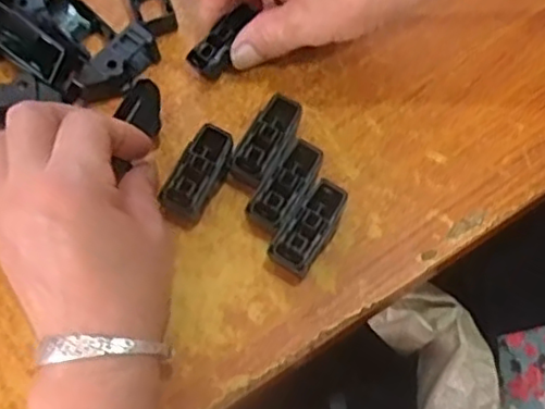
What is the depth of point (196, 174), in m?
0.360
